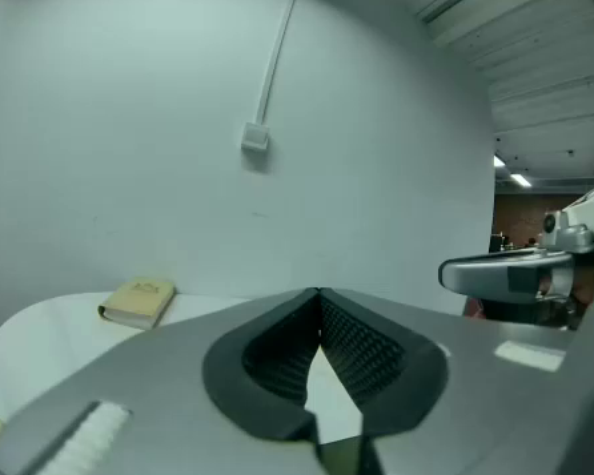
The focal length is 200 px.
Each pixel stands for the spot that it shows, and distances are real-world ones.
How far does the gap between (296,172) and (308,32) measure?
0.65m

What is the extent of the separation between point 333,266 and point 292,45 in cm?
95.0

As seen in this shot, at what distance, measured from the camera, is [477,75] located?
95.8 centimetres

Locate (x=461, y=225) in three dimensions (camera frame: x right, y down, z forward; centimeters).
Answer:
(109.8, -3.4, 109.6)

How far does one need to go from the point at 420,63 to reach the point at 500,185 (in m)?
4.89

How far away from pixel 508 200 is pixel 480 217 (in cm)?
436.3

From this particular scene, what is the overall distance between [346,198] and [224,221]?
481mm

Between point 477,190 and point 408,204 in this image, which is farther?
point 477,190

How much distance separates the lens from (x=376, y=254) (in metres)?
0.90

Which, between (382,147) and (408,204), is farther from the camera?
(408,204)

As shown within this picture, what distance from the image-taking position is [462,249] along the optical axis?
1143 mm

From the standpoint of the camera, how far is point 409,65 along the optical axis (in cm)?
75.9

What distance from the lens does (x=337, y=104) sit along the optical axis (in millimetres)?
699

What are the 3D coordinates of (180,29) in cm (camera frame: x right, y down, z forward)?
(-48.3, -74.3, 45.9)

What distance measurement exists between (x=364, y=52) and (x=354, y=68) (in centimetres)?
13.5

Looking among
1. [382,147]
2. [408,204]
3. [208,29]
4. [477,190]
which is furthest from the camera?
[477,190]

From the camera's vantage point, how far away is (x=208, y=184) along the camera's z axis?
2.100ft

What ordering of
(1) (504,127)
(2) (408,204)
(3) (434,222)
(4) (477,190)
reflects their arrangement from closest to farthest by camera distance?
(2) (408,204), (3) (434,222), (4) (477,190), (1) (504,127)

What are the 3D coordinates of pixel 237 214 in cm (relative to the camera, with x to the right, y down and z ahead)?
(-20.6, -7.4, 69.0)

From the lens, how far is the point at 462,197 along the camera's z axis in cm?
105.8

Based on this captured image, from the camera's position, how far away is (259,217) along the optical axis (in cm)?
71.3

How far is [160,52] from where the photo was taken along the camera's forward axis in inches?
18.46

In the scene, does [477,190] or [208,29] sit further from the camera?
[477,190]
